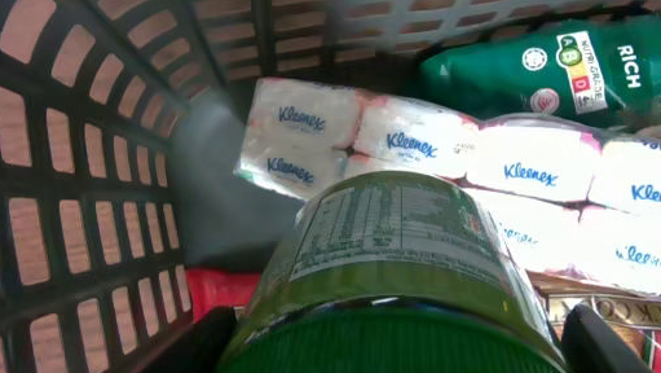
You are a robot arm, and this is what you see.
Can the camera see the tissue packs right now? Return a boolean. true
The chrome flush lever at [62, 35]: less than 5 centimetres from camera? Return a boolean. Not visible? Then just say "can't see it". can't see it
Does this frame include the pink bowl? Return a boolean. false
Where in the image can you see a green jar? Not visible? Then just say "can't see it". [387, 276]
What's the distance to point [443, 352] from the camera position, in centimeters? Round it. 6 centimetres
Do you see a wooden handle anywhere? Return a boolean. false
